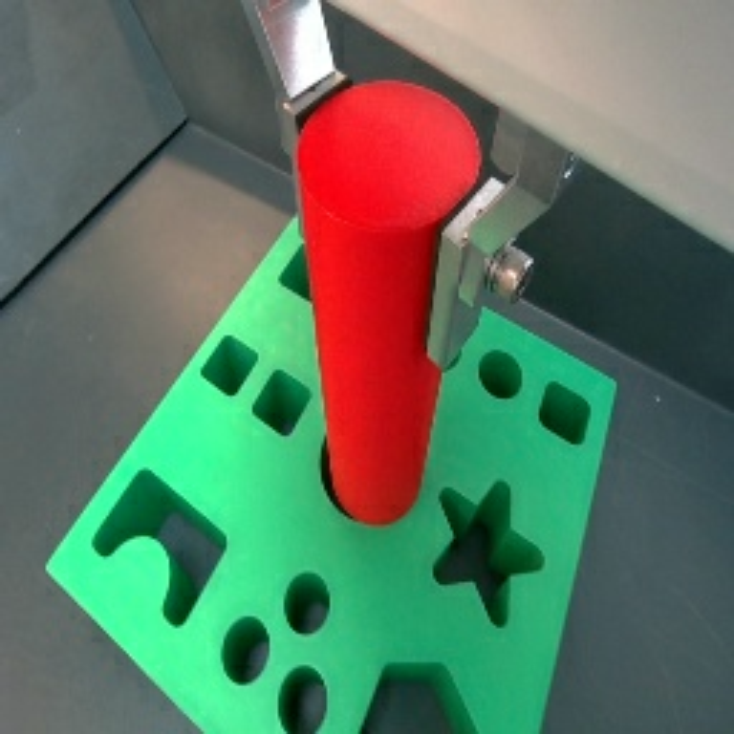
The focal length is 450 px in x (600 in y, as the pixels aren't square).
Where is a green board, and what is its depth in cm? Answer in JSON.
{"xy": [253, 632], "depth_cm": 22.7}
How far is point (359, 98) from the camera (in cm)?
13.1
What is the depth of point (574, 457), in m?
0.246
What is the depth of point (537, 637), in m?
0.207
